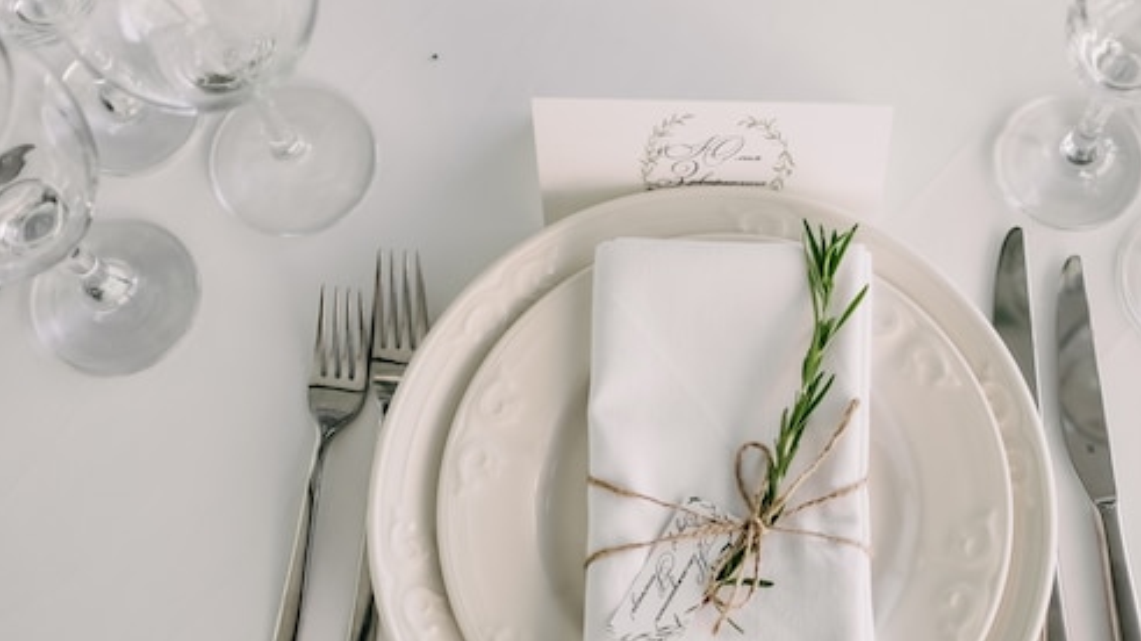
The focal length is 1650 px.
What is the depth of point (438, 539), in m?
0.650
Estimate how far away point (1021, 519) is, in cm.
66.5
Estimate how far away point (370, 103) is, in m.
0.778
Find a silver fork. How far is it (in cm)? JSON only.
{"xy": [382, 375], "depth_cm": 72.0}
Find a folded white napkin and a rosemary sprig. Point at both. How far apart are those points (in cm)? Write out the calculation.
Folded white napkin: at (686, 444), depth ≈ 65.1 cm
Rosemary sprig: at (805, 398), depth ≈ 63.9 cm
Difference across the image ≈ 5.0 cm
Depth difference = 65.1 − 63.9 = 1.2 cm
Total distance = √(difference across the image² + depth difference²) = √(5.0² + 1.2²) = 5.1 cm
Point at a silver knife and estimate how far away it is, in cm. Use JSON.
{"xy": [1053, 628], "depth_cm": 69.5}
